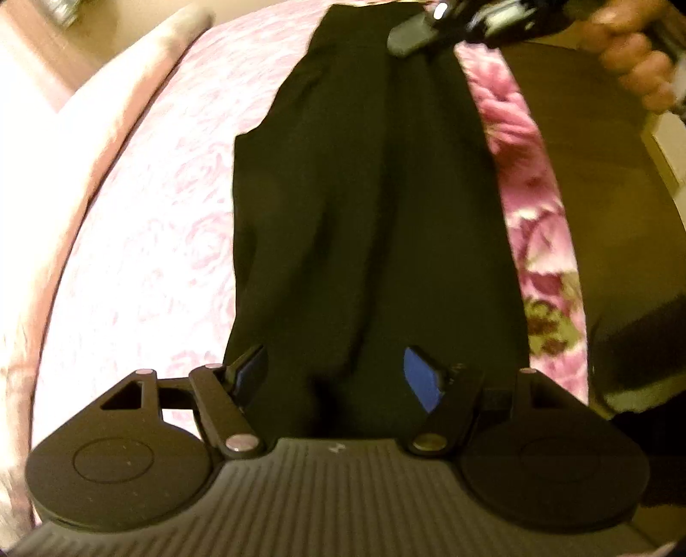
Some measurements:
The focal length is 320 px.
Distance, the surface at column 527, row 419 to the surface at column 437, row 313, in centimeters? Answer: Around 16.9 cm.
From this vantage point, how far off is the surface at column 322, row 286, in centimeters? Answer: Maybe 26.5 cm.
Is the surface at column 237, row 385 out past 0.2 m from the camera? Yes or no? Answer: No.
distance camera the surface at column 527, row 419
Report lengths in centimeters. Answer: About 6.4 cm from the camera.
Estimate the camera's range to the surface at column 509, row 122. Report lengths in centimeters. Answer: Approximately 28.3 cm.
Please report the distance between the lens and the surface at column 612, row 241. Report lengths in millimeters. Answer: I'd say 681 mm.
